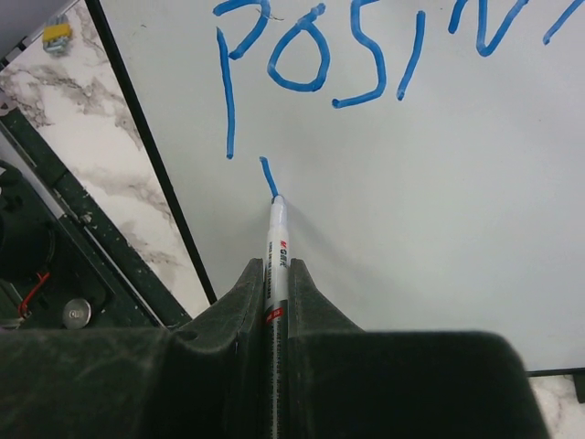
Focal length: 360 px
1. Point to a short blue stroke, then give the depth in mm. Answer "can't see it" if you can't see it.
column 267, row 176, 190 millimeters
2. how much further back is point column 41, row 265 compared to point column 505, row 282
By about 137 millimeters.
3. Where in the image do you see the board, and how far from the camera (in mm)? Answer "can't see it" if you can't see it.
column 439, row 200, 192 millimeters
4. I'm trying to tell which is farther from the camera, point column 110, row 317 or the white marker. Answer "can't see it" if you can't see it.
My answer is point column 110, row 317.
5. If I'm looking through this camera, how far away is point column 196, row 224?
The depth is 207 millimeters.
